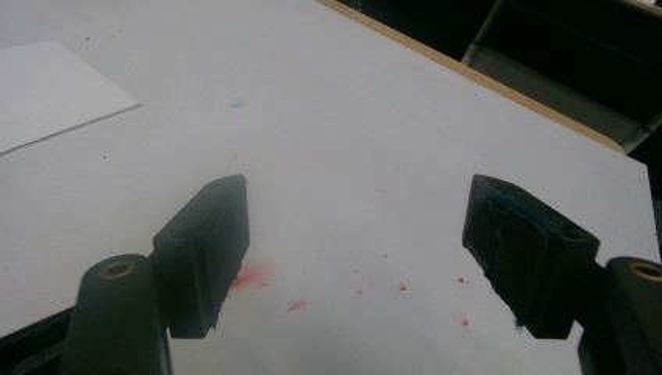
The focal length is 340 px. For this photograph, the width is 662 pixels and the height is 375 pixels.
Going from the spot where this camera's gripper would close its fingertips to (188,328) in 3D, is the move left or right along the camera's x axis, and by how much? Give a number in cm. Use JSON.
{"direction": "left", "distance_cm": 3.9}

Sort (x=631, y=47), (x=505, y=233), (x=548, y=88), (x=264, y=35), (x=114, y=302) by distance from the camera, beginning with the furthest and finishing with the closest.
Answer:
1. (x=548, y=88)
2. (x=631, y=47)
3. (x=264, y=35)
4. (x=505, y=233)
5. (x=114, y=302)

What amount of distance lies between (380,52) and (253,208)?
0.287 m

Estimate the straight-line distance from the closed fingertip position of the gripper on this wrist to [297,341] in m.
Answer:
0.075

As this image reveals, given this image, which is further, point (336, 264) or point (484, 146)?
point (484, 146)

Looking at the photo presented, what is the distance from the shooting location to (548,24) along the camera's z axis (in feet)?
4.496

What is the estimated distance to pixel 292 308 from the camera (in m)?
0.161

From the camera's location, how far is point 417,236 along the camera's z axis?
21.3cm

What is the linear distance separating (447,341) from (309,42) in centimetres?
32.1

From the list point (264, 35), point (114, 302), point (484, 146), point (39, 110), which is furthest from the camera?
point (264, 35)

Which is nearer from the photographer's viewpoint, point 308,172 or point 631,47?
point 308,172

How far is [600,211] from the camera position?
0.288 metres

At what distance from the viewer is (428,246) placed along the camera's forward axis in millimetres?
210

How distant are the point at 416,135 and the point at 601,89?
1.554 metres

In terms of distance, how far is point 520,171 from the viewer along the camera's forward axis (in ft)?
0.978

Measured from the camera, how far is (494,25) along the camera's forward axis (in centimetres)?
147.0

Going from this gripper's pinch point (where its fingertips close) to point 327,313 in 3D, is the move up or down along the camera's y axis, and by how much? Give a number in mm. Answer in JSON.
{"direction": "down", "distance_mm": 52}

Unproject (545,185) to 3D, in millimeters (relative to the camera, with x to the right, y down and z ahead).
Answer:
(188, -3, 293)

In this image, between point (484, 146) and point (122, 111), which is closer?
point (122, 111)

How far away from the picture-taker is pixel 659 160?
1422 mm

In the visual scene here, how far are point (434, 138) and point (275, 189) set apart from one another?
0.161 meters

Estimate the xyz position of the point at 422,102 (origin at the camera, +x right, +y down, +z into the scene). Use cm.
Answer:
(9.3, -8.6, 33.9)

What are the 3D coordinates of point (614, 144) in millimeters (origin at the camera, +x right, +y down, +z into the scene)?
(365, -56, 430)

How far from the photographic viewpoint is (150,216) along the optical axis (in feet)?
0.576

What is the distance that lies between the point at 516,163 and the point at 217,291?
0.995 feet

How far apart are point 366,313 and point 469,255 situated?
0.085 metres

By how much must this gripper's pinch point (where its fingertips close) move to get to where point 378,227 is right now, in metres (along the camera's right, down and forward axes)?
(0.021, 0.016, 0.098)
